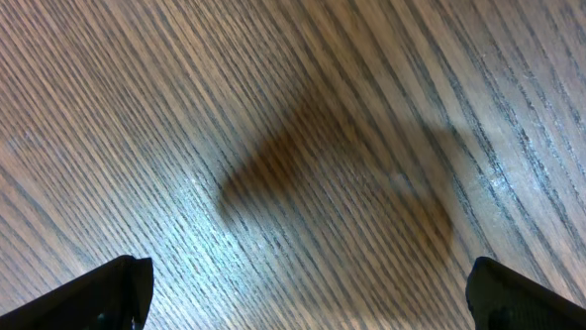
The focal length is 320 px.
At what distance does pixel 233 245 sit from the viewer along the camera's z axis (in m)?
0.124

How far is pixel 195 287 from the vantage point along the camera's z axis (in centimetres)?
13.2

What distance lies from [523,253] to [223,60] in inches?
4.72

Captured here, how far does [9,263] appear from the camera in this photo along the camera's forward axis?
147 mm

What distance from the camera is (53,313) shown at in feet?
0.208

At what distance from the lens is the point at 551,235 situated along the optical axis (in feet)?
0.340

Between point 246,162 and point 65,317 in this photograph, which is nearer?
point 65,317

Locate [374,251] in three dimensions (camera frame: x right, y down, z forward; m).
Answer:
(0.029, 0.031, 0.115)

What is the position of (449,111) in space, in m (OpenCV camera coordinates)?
(0.049, -0.017, 0.100)

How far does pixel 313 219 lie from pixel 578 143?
0.283 ft

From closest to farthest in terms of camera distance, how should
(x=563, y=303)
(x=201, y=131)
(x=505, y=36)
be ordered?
(x=563, y=303) → (x=505, y=36) → (x=201, y=131)

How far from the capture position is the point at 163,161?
12.1 centimetres

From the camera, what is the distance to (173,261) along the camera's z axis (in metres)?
0.131

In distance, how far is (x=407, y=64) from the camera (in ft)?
0.324

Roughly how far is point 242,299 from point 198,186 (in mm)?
49

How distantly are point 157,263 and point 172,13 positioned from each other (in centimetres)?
9.6

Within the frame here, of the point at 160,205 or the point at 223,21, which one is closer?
the point at 223,21

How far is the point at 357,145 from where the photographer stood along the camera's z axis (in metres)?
0.107

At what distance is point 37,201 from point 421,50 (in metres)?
0.161

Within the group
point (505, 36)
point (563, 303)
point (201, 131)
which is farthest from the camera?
point (201, 131)

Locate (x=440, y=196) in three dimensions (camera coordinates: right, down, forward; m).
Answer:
(0.049, 0.011, 0.107)

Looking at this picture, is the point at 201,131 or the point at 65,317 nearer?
the point at 65,317

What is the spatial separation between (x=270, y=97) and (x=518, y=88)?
3.02 inches
